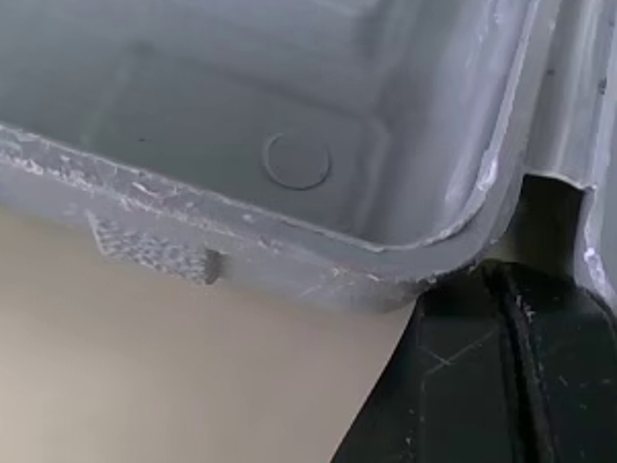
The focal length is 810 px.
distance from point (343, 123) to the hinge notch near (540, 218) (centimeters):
2.7
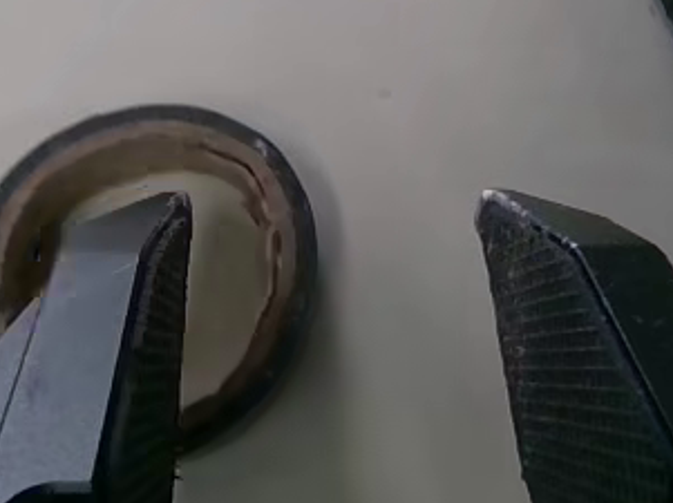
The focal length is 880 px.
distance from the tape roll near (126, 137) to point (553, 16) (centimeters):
5.9
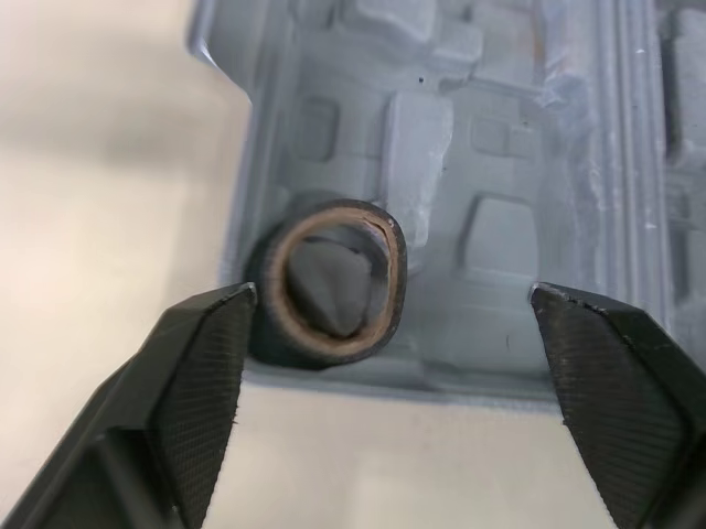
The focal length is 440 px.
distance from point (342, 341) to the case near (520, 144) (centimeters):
9.5
